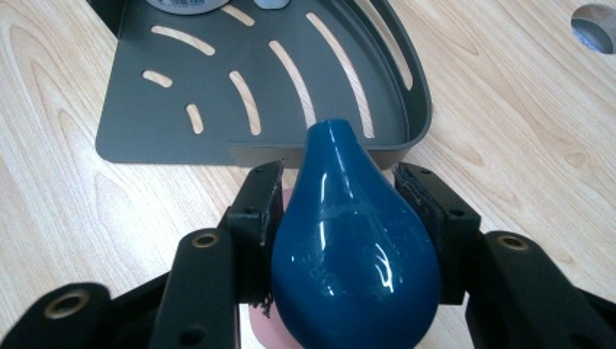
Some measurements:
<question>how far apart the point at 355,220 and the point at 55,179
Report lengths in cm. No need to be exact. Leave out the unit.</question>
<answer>23</answer>
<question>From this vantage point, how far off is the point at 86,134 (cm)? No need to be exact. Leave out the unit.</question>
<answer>22</answer>
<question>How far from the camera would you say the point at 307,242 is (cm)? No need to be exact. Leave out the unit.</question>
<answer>7</answer>
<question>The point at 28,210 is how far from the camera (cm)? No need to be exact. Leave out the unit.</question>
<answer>21</answer>
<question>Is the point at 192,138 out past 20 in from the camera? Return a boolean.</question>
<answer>False</answer>
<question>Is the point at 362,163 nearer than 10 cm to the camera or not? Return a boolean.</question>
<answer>True</answer>
